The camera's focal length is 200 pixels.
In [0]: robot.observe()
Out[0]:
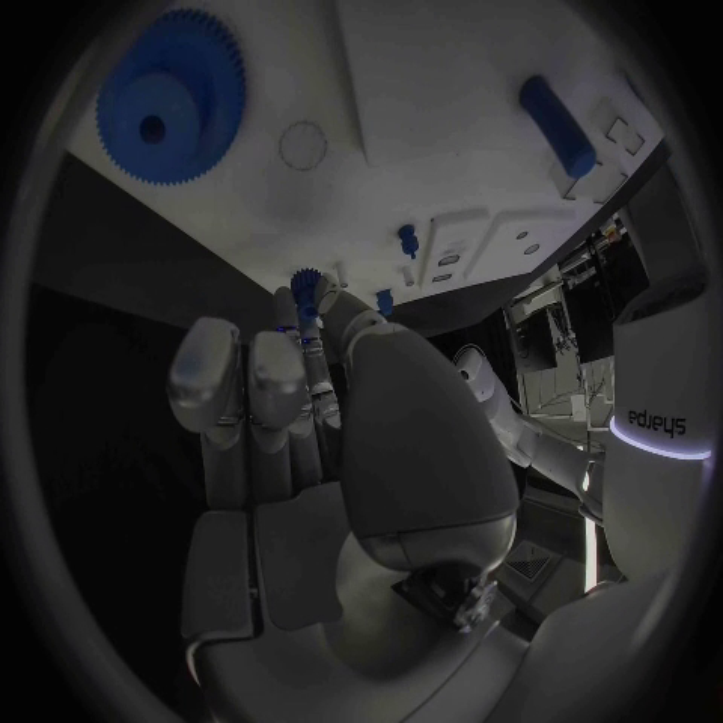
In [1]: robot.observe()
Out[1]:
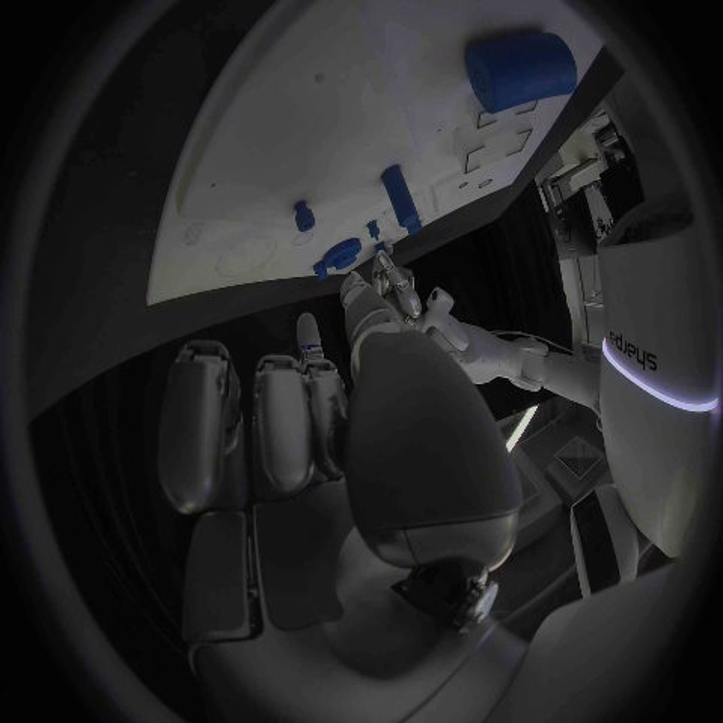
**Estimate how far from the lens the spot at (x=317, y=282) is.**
The spot at (x=317, y=282) appears at a camera distance of 41.3 cm.

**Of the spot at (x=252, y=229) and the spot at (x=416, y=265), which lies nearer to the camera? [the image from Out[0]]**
In the comparison between the spot at (x=252, y=229) and the spot at (x=416, y=265), the closer to the camera is the spot at (x=252, y=229).

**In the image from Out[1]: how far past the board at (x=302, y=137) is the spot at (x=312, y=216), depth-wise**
The spot at (x=312, y=216) is farther from the camera than the board at (x=302, y=137) by 5.3 cm.

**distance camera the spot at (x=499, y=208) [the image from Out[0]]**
The camera's distance to the spot at (x=499, y=208) comes out to 13.1 cm.

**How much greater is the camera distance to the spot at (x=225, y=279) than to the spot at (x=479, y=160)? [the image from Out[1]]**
The depth of the spot at (x=225, y=279) minus the depth of the spot at (x=479, y=160) comes out to 5.7 cm.

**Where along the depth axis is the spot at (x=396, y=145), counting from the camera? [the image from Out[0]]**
From where the picture was taken, the spot at (x=396, y=145) is about 7.5 cm away.

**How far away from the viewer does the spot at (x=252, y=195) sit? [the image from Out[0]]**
In camera coordinates, the spot at (x=252, y=195) has a depth of 9.0 cm.

